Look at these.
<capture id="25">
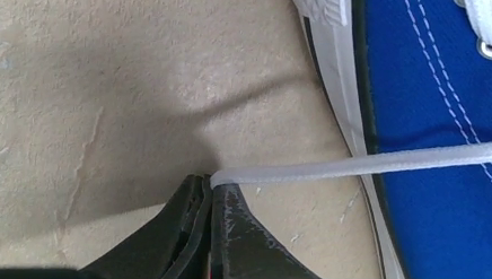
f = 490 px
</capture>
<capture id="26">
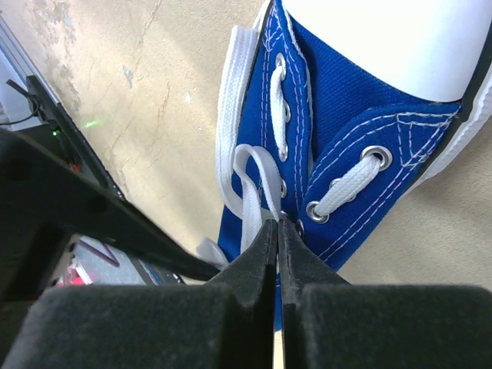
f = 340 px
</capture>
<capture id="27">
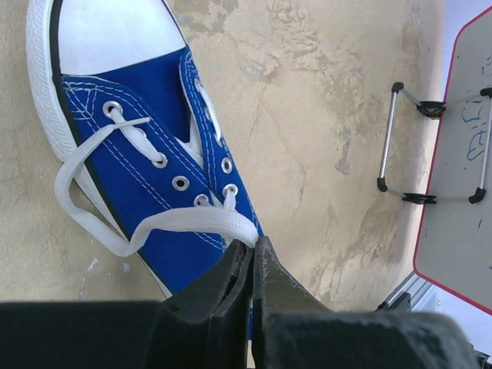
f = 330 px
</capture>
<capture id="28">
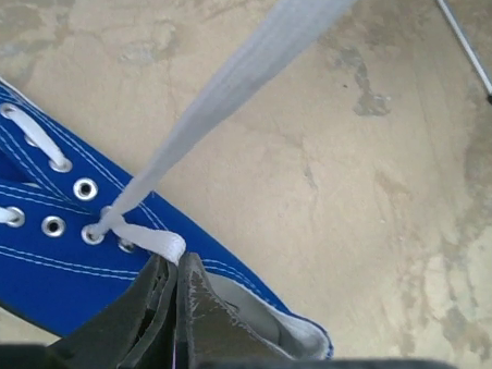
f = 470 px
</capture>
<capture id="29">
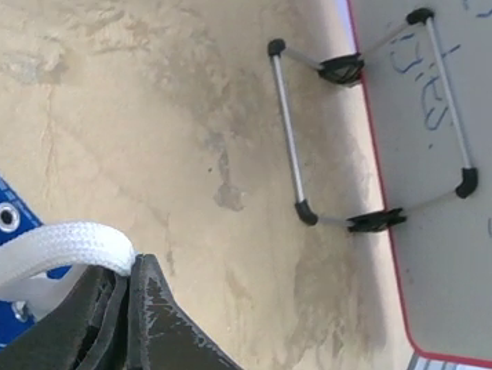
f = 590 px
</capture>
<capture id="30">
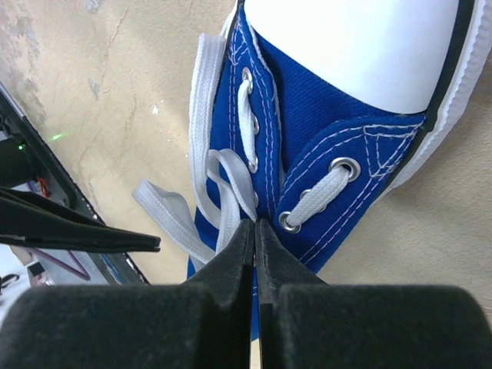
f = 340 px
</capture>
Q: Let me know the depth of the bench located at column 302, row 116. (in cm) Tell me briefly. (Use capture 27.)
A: Around 33.1cm.
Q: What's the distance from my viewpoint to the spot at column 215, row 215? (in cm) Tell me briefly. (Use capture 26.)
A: Roughly 28.4cm from the viewpoint.
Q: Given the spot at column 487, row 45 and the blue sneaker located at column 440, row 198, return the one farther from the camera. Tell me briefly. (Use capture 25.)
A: The blue sneaker located at column 440, row 198 is more distant.
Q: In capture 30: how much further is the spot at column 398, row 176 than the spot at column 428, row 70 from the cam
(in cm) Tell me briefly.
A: The gap is 2.6cm.
